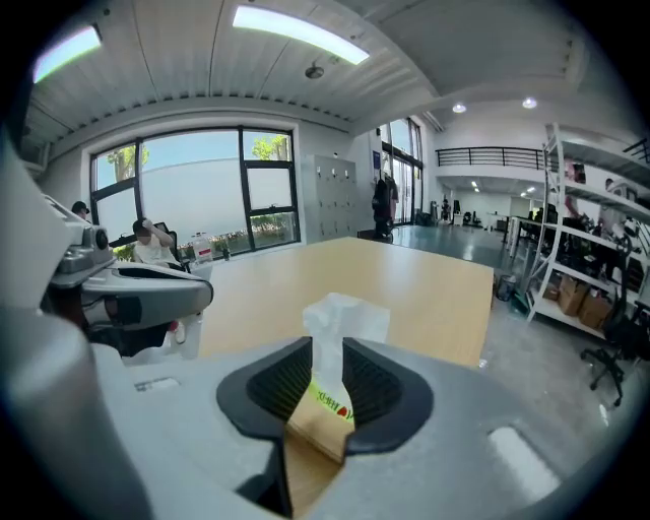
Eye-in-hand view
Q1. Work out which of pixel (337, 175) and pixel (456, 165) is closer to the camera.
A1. pixel (337, 175)

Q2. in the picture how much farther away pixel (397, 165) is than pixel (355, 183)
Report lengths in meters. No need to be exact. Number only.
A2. 1.4

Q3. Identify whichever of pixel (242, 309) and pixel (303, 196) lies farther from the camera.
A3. pixel (303, 196)

